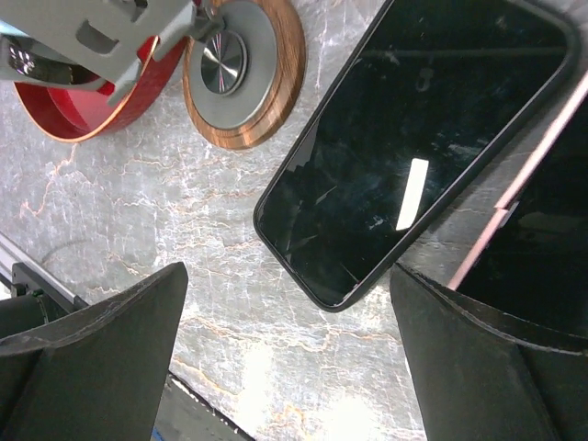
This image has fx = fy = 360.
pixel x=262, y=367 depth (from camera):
0.226m
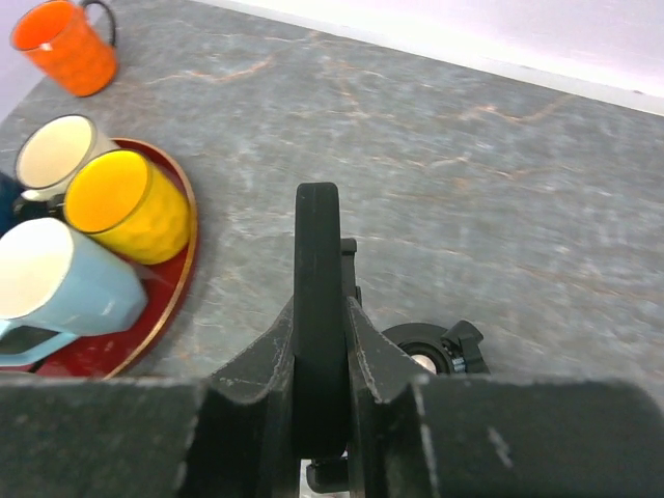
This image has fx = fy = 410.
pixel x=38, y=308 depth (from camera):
0.291m
